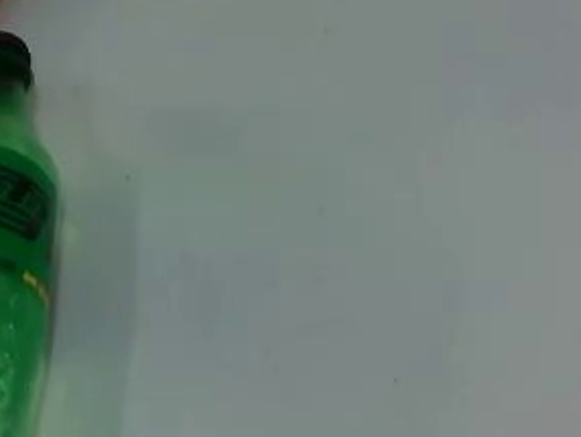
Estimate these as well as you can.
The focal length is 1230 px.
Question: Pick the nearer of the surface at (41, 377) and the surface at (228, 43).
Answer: The surface at (41, 377)

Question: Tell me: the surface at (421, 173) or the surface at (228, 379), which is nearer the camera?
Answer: The surface at (228, 379)

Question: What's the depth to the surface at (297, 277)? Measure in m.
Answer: 0.497 meters

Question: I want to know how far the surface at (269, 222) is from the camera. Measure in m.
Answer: 0.516 meters

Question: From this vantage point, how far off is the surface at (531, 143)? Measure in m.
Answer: 0.549 meters

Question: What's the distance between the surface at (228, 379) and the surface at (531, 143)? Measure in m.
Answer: 0.178 meters

